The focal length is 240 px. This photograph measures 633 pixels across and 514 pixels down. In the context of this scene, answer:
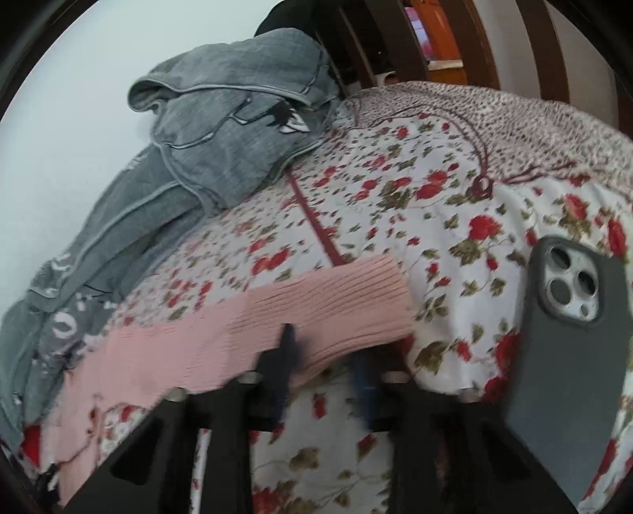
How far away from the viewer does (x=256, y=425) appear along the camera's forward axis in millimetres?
65

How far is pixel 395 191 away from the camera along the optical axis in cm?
19.6

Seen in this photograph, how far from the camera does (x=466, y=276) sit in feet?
0.363

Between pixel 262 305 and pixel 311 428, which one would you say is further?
pixel 262 305

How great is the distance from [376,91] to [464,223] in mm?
405

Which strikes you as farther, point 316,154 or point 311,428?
point 316,154

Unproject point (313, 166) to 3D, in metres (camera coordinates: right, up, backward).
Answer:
(-0.011, 0.153, -0.341)

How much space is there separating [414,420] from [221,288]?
20.7 centimetres

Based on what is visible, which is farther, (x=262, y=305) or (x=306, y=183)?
(x=306, y=183)

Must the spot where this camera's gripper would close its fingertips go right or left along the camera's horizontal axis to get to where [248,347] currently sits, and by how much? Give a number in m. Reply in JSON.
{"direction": "left", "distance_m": 0.045}

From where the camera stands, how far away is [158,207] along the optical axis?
0.338 m

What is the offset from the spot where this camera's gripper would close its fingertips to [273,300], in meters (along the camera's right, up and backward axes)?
(-0.032, 0.016, -0.024)

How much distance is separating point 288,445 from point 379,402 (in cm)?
5.6

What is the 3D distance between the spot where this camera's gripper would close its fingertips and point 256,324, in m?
0.048

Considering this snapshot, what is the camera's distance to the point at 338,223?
20.7cm

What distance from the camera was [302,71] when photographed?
30.7 cm

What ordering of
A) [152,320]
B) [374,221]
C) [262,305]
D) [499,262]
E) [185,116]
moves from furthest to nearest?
[185,116] > [152,320] > [374,221] > [262,305] > [499,262]

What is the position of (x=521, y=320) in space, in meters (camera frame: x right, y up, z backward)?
(0.092, -0.024, -0.082)

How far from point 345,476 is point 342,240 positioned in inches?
6.12

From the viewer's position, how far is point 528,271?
3.58 inches

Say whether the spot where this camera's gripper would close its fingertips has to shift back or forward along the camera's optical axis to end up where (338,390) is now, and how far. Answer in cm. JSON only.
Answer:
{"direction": "back", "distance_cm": 2.6}

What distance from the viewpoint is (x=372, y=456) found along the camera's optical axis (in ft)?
0.246

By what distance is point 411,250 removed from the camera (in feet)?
0.462

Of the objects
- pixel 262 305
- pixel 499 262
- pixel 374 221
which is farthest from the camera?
pixel 374 221

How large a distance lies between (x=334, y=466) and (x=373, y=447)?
1.9cm

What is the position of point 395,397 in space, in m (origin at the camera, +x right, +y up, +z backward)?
(0.024, -0.042, -0.070)
